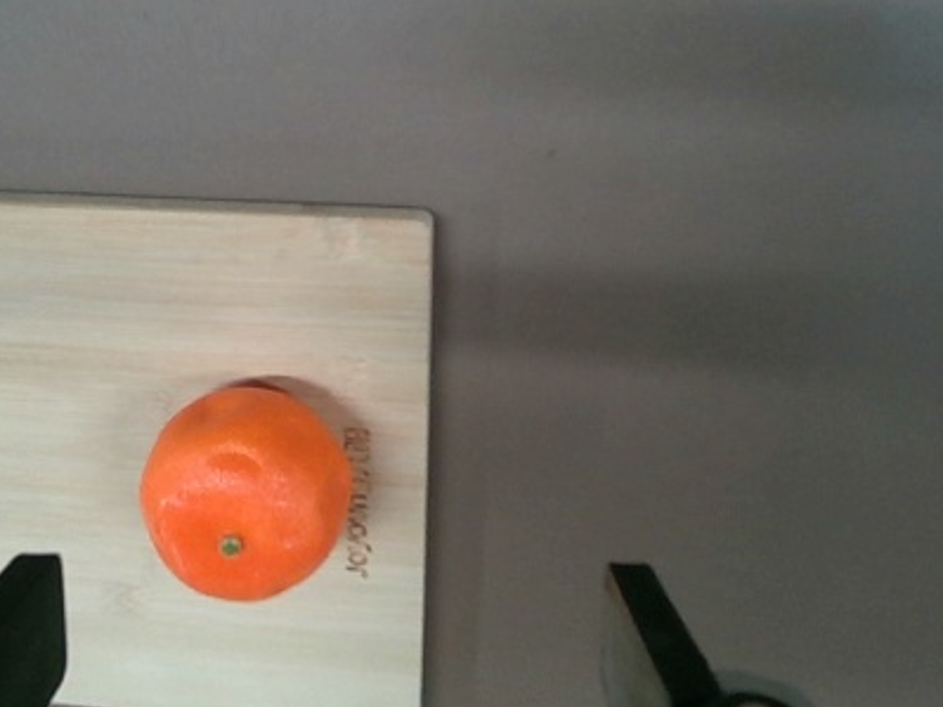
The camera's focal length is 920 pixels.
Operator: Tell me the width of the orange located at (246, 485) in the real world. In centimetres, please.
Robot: Around 7.1 centimeters.
